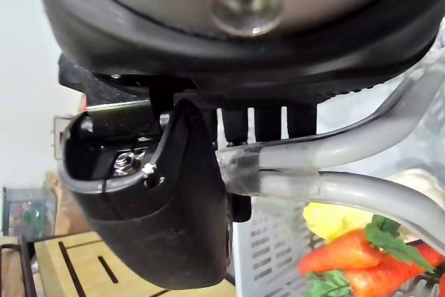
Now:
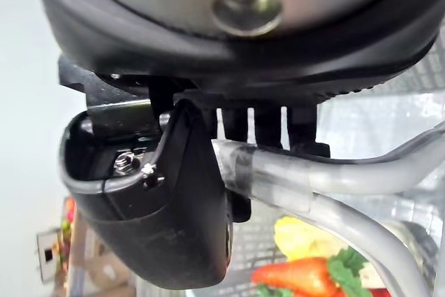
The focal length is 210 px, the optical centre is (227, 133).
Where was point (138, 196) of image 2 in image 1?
on the gripper
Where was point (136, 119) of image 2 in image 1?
on the gripper
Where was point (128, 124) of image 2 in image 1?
on the gripper
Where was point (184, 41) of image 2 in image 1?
moved
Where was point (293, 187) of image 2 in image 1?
moved
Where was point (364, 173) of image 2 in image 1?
moved
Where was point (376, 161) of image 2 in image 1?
moved
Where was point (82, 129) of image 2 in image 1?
on the gripper
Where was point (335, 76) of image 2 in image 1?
on the gripper
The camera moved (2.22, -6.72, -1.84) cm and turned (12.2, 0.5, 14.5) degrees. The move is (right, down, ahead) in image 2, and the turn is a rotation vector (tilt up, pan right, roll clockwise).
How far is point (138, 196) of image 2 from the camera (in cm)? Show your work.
Same point in image 1: it moves with the camera, so can't triangulate
Depth by eye: about 5.1 cm
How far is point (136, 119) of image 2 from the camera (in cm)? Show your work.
Same point in image 1: it moves with the camera, so can't triangulate
Depth by eye: about 6.1 cm
